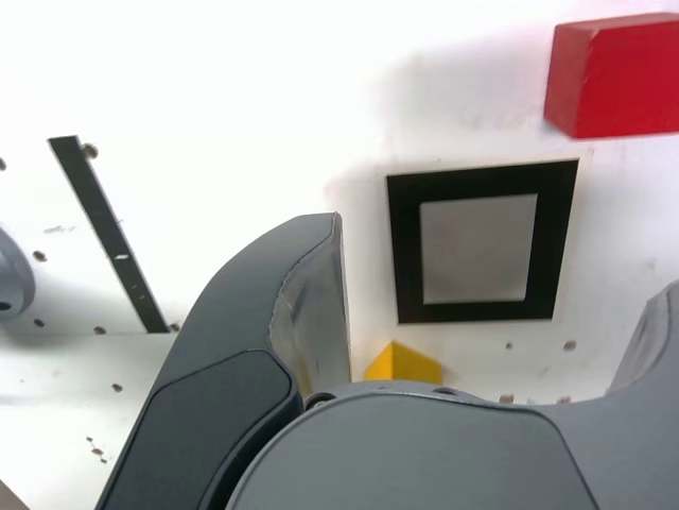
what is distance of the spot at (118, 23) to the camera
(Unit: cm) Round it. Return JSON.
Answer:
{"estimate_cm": 20}
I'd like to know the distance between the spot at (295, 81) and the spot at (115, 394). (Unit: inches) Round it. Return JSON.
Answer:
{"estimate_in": 12}
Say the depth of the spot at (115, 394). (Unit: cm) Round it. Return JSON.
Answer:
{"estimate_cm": 36}
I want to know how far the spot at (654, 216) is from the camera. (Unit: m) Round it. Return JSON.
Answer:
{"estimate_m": 0.22}
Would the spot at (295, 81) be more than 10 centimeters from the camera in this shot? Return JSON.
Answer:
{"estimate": true}
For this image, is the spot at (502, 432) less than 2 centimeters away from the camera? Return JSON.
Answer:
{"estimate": false}
